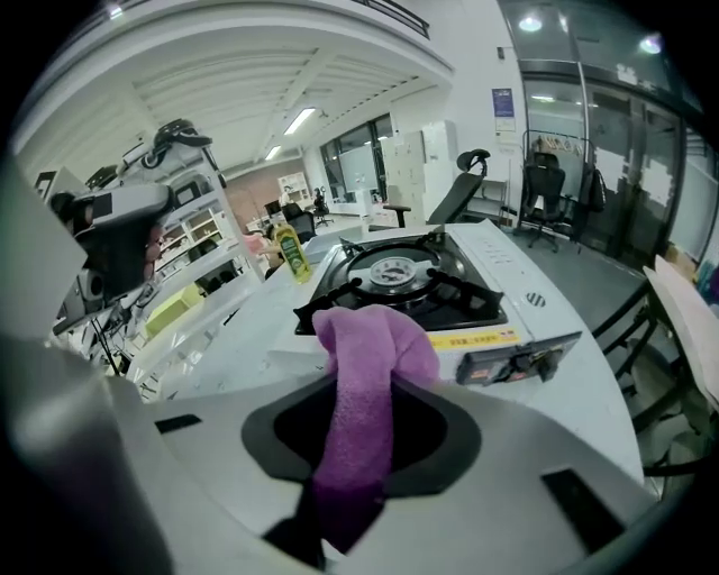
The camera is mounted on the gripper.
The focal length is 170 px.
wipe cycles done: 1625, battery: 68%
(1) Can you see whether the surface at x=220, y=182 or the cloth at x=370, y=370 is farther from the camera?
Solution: the surface at x=220, y=182
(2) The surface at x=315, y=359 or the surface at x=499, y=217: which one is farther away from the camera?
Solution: the surface at x=499, y=217
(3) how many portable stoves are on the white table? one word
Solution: One
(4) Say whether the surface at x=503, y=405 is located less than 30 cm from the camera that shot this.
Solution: yes
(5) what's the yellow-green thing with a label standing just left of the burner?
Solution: It's a bottle, which looks like cooking oil.
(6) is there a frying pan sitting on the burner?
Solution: No, the burner is empty.
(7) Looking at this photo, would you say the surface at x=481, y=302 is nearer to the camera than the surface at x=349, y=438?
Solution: no
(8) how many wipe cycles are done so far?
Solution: 1625 wipe cycles are done.
